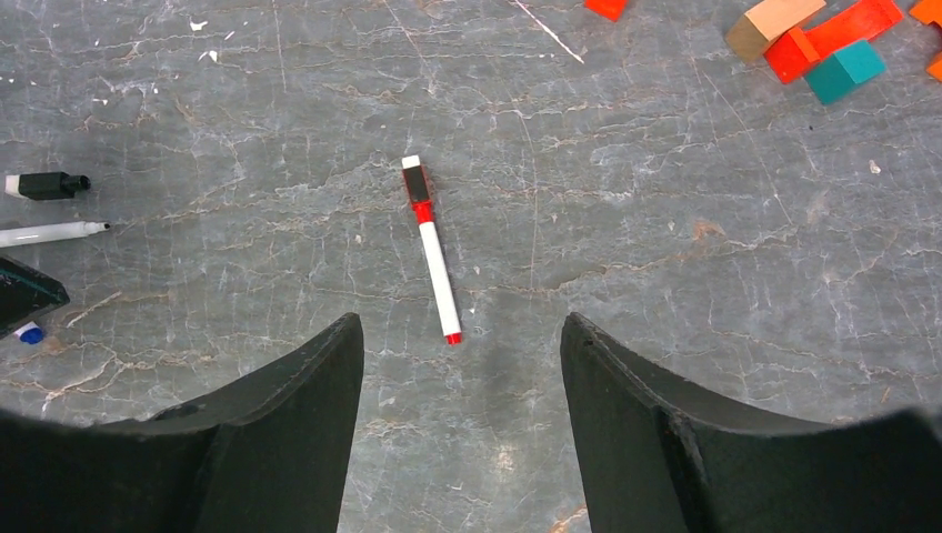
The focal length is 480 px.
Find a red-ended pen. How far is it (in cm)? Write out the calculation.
Position in the image: (417, 185)
Edges: (409, 157), (457, 343)
Span in the image = √((457 − 409)² + (343 − 157)²) = 192 px
Real span ≈ 11.2 cm
Distance = focal length × real span ÷ span in the image = 480 × 11.2 ÷ 192 = 28.0 cm
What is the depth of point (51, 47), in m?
0.30
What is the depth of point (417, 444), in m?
0.26
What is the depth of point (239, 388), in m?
0.09
